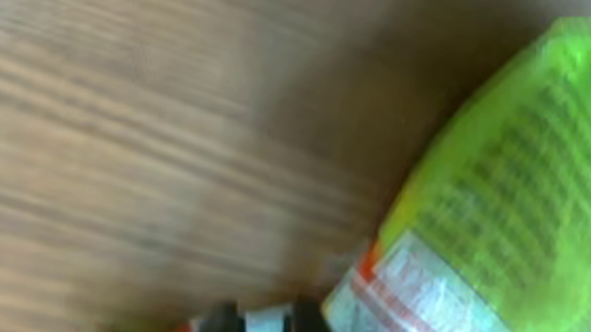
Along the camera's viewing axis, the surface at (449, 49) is 153 mm out.
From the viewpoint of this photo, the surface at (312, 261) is 174 mm away.
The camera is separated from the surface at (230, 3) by 134 mm.
